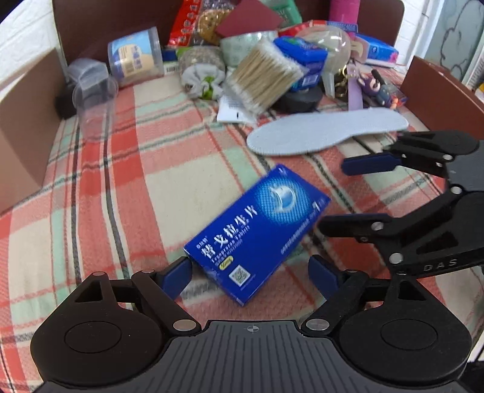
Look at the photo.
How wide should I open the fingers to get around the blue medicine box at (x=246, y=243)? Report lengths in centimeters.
It measures about 5.4 cm.
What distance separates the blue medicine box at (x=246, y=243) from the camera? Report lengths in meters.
Close to 0.151 m.
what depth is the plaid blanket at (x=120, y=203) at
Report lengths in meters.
Roughly 0.182 m from the viewpoint.
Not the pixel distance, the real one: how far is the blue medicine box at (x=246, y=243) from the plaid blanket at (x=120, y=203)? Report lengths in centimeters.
It comes to 12.3 cm.
